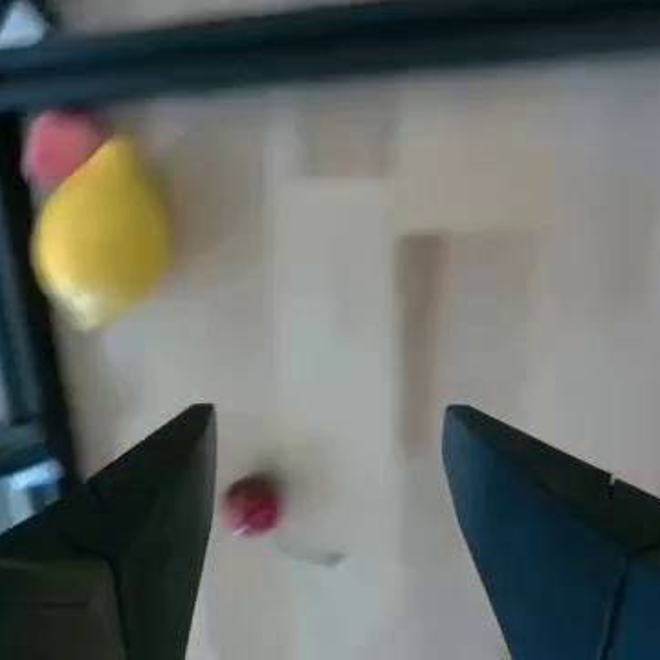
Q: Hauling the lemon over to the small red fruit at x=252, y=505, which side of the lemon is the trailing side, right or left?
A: Left.
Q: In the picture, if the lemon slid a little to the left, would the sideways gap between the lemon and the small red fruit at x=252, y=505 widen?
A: Yes.
